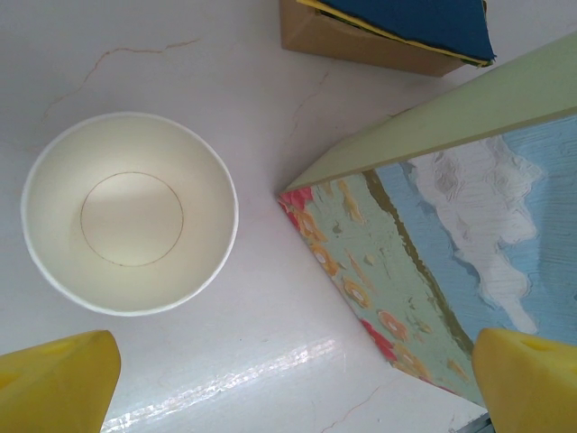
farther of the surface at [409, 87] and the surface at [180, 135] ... the surface at [409, 87]
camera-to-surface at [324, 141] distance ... 0.334 m
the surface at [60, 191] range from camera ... 0.169 m
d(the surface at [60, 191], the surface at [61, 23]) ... 0.151 m
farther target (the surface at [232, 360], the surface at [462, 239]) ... the surface at [232, 360]
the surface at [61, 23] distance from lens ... 0.244 m
